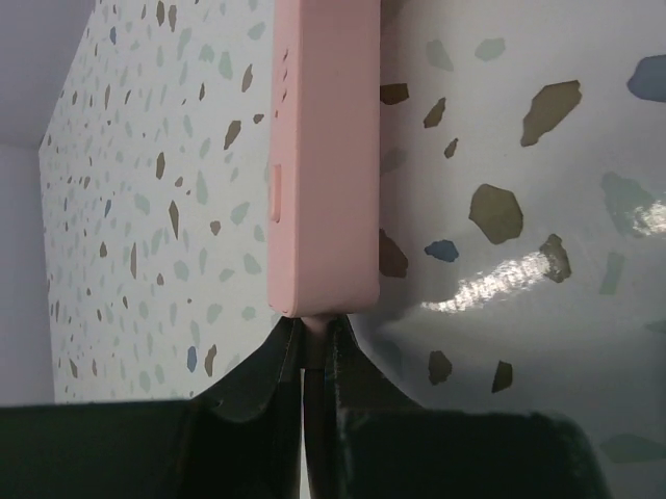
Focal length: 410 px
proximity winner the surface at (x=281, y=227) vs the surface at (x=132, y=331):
surface at (x=281, y=227)
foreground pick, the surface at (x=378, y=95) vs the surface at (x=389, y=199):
surface at (x=378, y=95)
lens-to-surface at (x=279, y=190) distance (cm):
12.8
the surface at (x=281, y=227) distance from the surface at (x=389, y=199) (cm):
4.4
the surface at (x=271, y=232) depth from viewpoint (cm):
13.5
